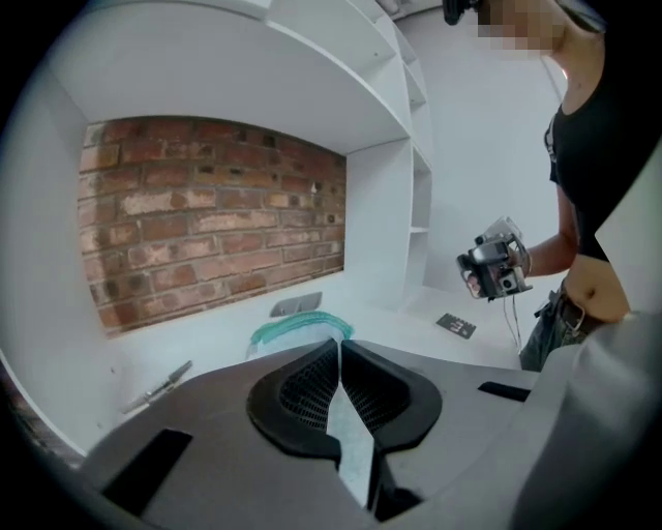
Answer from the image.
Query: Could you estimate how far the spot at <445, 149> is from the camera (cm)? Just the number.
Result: 59
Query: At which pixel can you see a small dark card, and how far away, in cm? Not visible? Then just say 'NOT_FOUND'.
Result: <455, 325>, 36 cm
